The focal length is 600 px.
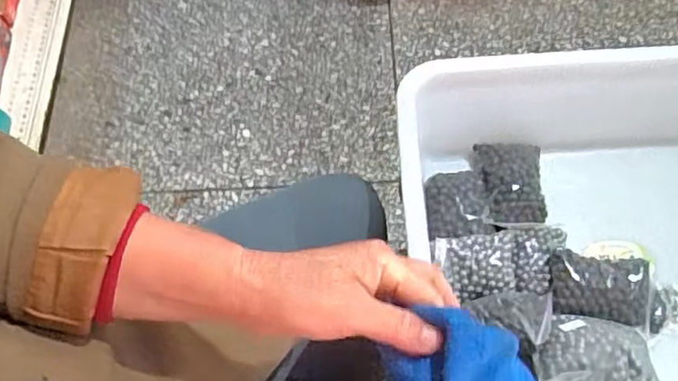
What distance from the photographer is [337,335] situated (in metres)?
0.34

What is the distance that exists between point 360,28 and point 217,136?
409 millimetres

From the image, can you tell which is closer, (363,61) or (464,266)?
(464,266)

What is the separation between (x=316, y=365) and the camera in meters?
0.90

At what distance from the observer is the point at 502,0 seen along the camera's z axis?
1420 mm

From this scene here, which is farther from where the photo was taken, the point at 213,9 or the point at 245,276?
the point at 213,9

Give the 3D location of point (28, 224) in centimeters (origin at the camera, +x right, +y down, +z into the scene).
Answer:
(-17.1, 1.9, 33.5)

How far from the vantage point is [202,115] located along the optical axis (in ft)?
4.11

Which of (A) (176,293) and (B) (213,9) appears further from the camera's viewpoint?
(B) (213,9)

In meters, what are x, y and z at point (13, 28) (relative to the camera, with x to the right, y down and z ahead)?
(-0.613, -0.305, 1.154)

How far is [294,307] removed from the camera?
1.106 feet

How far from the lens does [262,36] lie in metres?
1.35

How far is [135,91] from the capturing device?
1.28 metres

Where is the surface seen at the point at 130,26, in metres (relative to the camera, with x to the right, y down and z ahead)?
(-0.465, -0.367, 1.363)

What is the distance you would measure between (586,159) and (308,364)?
19.46 inches

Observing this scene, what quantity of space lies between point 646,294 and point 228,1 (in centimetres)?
114.0

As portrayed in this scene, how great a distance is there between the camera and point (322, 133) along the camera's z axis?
48.49 inches

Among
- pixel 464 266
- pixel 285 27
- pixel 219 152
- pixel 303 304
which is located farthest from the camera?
pixel 285 27

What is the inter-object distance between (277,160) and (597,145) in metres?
0.67

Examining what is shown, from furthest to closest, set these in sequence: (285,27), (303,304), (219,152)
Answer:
(285,27) > (219,152) > (303,304)

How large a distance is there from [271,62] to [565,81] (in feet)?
2.67

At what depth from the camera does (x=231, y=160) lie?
1210mm

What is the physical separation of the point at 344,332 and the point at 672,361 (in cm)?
40.0
